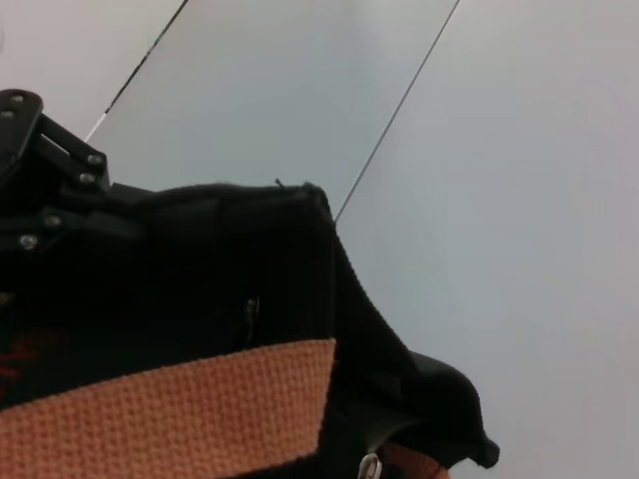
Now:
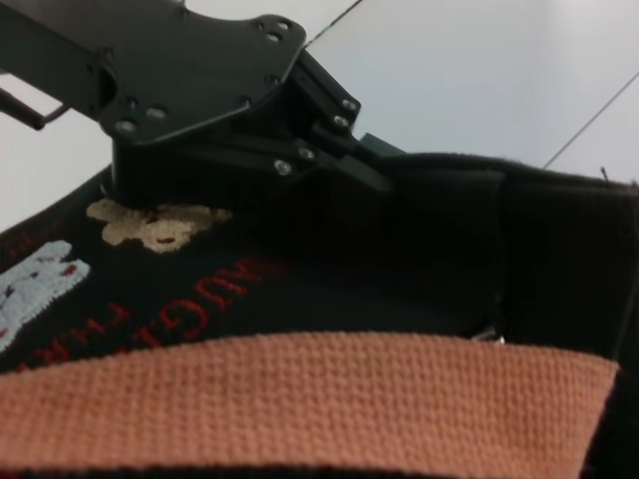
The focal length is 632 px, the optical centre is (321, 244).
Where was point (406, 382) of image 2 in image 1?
[115, 422]
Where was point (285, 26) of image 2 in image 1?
[20, 98]
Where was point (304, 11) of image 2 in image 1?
[121, 47]
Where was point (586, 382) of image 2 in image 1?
[299, 365]
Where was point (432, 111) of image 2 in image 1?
[268, 115]
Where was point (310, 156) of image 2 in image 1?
[57, 222]
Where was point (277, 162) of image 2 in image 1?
[22, 238]
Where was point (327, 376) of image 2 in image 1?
[35, 440]
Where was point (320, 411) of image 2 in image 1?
[25, 474]
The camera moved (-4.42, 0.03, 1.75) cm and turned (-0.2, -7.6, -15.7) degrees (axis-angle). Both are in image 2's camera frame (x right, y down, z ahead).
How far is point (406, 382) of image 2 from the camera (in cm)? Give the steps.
Match in image 1: (115, 422)
Lens distortion: small
With the camera's turn undone = (115, 422) rotated by (0.2, 7.6, 15.7) degrees = (166, 364)
Parallax in x = 166 - 406 = -240 px
Pixels from centre = 166 - 321 = -155 px
Depth = (focal length * move right - pixels from centre * move ahead) / parallax = (632 * (-4.42) - (-155) * 1.75) / (-240) = (-2793.44 - (-271.25)) / (-240) = -2522.19 / (-240) = 10.5 cm
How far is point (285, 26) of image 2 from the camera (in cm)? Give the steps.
Match in image 1: (20, 98)
Lens distortion: small
With the camera's turn undone = (20, 98) rotated by (0.2, 7.6, 15.7) degrees = (164, 41)
Parallax in x = 164 - 285 = -121 px
Pixels from centre = 164 - 321 = -157 px
Depth = (focal length * move right - pixels from centre * move ahead) / parallax = (632 * (-4.42) - (-157) * 1.75) / (-121) = (-2793.44 - (-274.75)) / (-121) = -2518.69 / (-121) = 20.8 cm
